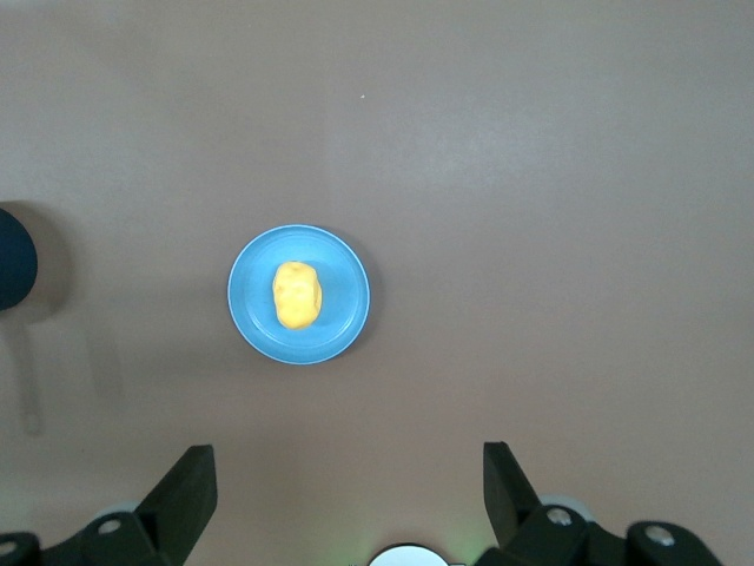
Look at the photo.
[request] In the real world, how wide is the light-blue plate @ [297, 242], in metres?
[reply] around 0.196 metres
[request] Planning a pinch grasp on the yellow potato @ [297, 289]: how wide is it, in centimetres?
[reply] around 6.2 centimetres
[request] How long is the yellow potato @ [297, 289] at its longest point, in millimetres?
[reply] around 90 millimetres
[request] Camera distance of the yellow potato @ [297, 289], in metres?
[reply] around 0.599 metres
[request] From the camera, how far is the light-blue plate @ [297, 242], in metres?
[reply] around 0.633 metres
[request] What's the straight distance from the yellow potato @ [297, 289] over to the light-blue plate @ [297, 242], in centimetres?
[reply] around 7.4 centimetres
